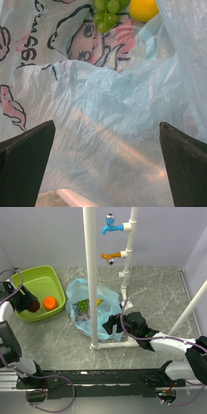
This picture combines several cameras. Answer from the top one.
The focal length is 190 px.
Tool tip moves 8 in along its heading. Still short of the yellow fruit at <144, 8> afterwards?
nope
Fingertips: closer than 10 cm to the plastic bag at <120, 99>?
yep
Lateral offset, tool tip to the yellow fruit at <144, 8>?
The left/right gap between the gripper fingers and the yellow fruit at <144, 8> measures 4.6 cm right.
